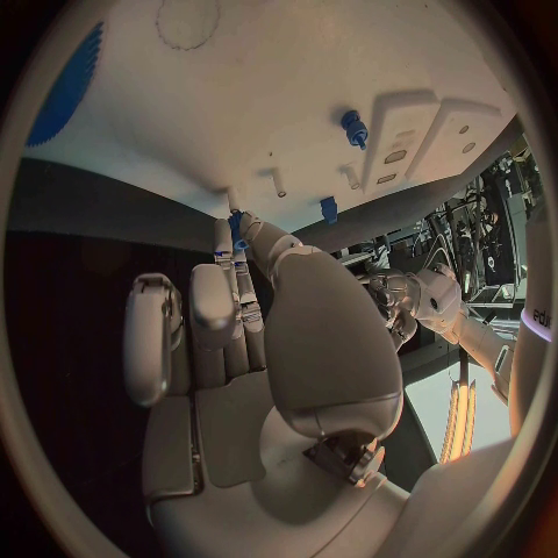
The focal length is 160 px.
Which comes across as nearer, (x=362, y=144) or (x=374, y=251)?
(x=362, y=144)

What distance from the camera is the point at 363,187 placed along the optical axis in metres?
0.164

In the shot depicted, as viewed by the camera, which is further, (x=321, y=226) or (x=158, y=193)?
(x=321, y=226)

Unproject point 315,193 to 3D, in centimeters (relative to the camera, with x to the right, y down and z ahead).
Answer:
(4.8, -8.0, 16.7)

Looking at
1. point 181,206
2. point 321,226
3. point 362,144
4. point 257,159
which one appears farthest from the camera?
point 321,226

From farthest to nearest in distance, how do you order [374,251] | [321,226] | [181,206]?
1. [374,251]
2. [321,226]
3. [181,206]

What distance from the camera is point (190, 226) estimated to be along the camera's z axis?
16.8cm

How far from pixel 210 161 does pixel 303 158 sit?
0.072 metres

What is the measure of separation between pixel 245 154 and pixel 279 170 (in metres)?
0.035

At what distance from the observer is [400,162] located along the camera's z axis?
11.1 centimetres

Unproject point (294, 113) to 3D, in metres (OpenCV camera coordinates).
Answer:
(0.012, -0.079, 0.073)

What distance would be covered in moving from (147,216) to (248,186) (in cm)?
10.3

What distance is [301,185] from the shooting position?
5.77 inches

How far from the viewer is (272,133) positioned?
8.4cm

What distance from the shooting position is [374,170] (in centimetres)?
12.5

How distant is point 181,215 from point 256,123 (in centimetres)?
11.1

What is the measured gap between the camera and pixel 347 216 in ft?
0.879

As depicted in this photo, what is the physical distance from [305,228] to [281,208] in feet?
0.362

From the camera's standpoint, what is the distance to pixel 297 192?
157mm

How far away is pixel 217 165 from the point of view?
96 millimetres

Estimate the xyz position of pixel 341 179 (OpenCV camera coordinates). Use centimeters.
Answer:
(7.3, -8.7, 14.9)

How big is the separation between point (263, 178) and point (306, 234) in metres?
0.206

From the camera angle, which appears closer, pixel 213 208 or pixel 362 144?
pixel 362 144
